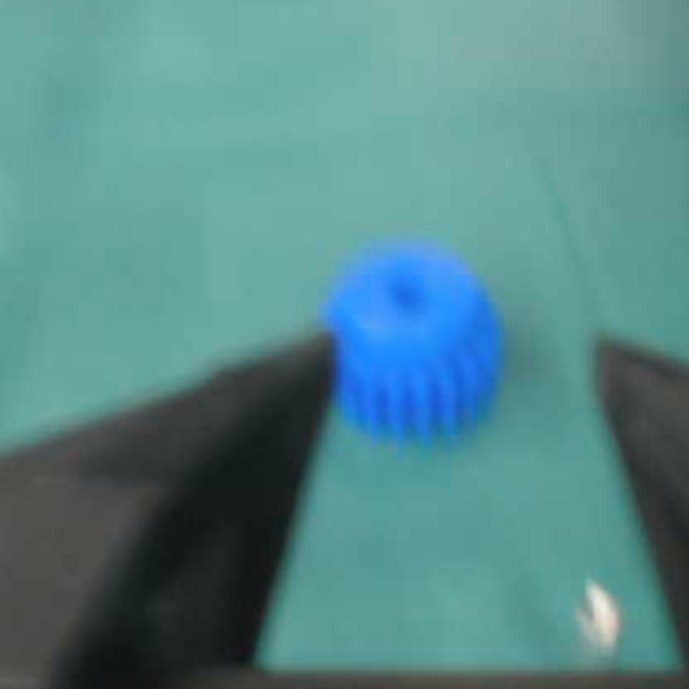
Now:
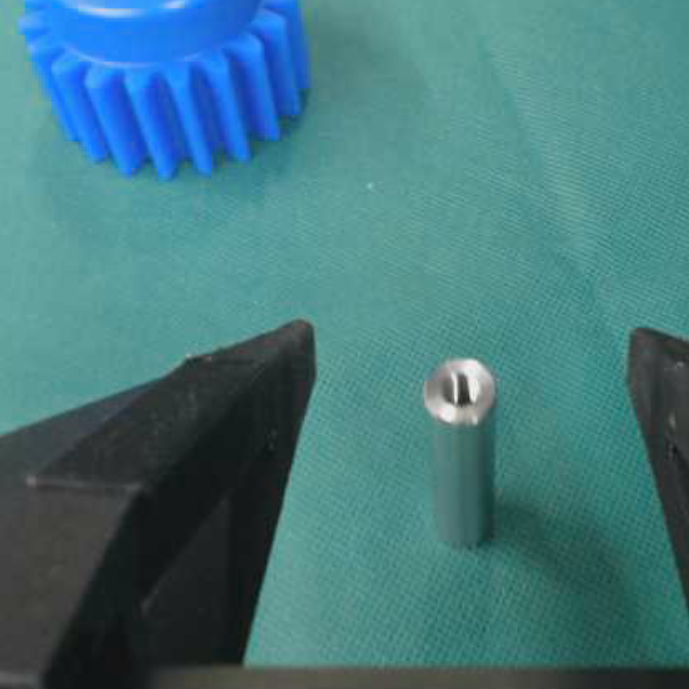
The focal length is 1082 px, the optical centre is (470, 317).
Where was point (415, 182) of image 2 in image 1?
[568, 458]
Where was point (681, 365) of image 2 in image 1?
on the gripper
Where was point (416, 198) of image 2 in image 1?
[568, 470]
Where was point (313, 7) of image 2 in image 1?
[503, 320]
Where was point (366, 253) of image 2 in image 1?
[533, 506]
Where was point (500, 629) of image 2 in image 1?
out of view
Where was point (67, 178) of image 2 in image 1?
[333, 429]
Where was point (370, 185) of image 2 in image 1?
[537, 457]
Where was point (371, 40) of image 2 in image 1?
[542, 349]
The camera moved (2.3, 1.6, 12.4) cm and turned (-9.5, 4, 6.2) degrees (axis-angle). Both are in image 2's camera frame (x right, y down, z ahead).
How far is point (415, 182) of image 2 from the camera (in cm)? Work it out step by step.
In image 1: (568, 458)
Lens distortion: small
With the camera's turn undone = (568, 458) rotated by (9.5, -4, -6.2) degrees = (497, 271)
Parallax in y = 271 − 182 = 89 px
Pixels from centre = 271 − 317 = -46 px
Depth = (focal length × move down − pixels from centre × move ahead) ÷ parallax = (1082 × 1.6 − (-46) × 12.4) ÷ 89 = (1731.2 − (-570.4)) ÷ 89 = 2301.6 ÷ 89 = 25.9 cm
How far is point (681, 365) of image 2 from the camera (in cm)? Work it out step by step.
In image 1: it moves with the camera, so can't triangulate
Depth by eye ≈ 13.4 cm
